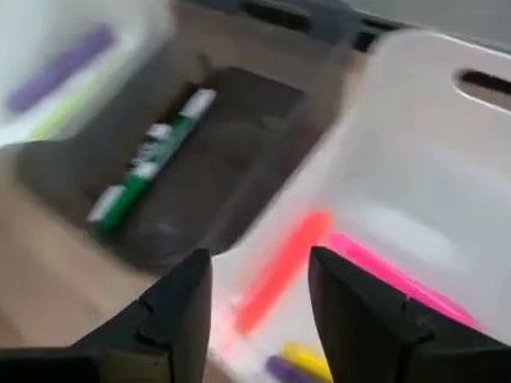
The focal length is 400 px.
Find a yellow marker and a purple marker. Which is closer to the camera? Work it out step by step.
Yellow marker: at (310, 361), depth ≈ 21.7 cm
Purple marker: at (44, 83), depth ≈ 37.7 cm
Compare the depths: 21.7 < 37.7
Closer to the camera: yellow marker
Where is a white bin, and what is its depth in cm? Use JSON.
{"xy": [26, 25], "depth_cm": 35.8}
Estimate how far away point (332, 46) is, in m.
0.251
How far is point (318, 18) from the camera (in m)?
0.249
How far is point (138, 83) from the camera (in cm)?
30.4
